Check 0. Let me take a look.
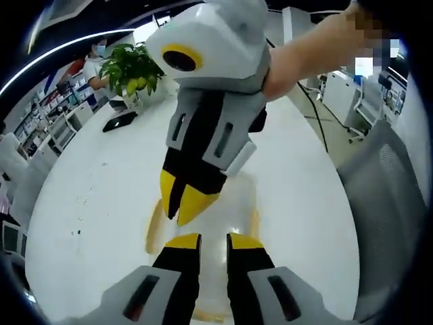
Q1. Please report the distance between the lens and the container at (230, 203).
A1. 23 centimetres.

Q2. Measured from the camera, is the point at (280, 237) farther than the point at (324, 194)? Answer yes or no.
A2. No.

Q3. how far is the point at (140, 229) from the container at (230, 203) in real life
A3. 16 centimetres.

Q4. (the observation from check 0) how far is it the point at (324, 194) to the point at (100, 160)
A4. 59 centimetres.

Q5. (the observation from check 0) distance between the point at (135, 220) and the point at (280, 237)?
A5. 25 centimetres.

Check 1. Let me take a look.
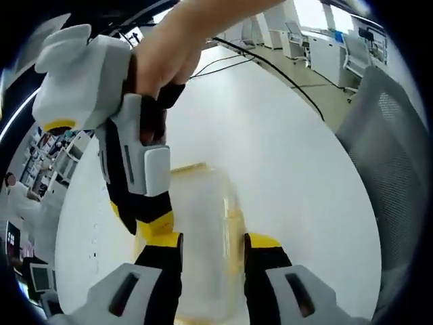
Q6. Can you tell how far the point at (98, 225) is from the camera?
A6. 27 centimetres.

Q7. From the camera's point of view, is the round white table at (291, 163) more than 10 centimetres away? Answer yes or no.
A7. Yes.

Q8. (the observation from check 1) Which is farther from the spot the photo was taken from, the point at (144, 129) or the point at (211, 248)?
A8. The point at (211, 248).

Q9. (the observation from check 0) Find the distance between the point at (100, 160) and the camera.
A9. 34 centimetres.

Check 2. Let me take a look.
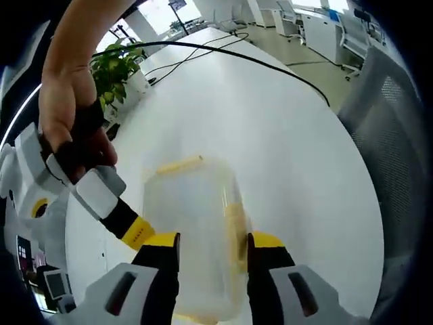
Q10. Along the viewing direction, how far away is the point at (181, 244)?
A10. 19 centimetres.

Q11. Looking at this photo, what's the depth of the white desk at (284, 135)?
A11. 20 centimetres.

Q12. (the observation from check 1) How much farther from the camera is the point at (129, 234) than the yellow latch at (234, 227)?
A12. 4 centimetres.

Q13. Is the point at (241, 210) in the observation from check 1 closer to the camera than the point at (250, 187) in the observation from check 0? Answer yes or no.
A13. Yes.

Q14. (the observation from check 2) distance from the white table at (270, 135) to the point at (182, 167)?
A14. 16 centimetres.

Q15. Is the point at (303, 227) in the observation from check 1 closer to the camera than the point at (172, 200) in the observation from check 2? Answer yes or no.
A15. Yes.

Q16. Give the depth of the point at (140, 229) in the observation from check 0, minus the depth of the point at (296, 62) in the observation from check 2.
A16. -125 centimetres.

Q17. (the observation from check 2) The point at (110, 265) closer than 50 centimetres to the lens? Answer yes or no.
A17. Yes.

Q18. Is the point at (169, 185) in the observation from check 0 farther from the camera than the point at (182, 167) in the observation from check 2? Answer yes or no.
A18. No.

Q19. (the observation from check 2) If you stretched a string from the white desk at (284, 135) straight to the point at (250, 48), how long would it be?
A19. 44 centimetres.

